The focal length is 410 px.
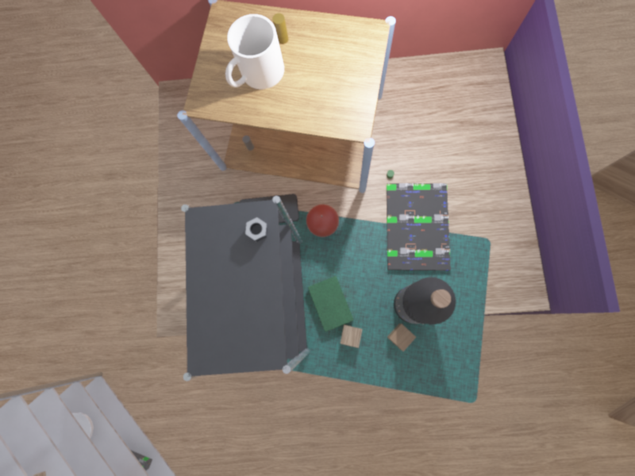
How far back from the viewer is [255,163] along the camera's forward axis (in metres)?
1.085

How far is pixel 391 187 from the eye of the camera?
1040 millimetres

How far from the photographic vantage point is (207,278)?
65.9 cm

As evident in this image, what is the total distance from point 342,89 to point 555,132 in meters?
0.495

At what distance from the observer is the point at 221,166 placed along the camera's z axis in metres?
1.067

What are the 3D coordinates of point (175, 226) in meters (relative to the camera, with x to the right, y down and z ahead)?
(-0.372, -0.030, 1.072)

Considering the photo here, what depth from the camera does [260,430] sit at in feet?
5.768

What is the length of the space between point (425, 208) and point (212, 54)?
60.1 centimetres

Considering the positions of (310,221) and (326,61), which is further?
(310,221)

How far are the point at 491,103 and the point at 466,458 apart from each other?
140.8cm

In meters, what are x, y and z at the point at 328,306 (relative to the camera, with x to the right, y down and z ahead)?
(0.026, 0.164, 0.979)

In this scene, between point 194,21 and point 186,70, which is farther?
point 186,70

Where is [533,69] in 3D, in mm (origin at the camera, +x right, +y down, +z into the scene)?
(519, -406, 987)

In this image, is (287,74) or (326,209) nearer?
(287,74)

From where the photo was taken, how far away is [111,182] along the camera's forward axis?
2023 millimetres

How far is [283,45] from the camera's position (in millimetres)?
831

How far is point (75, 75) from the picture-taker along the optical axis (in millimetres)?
2154

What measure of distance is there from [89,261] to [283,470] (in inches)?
51.18

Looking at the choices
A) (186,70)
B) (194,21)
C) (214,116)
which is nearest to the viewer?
(214,116)

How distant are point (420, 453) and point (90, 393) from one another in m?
1.453

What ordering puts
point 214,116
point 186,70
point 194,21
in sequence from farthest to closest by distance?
1. point 186,70
2. point 194,21
3. point 214,116

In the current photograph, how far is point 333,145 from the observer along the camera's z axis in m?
1.082

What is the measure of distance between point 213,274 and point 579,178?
746 mm
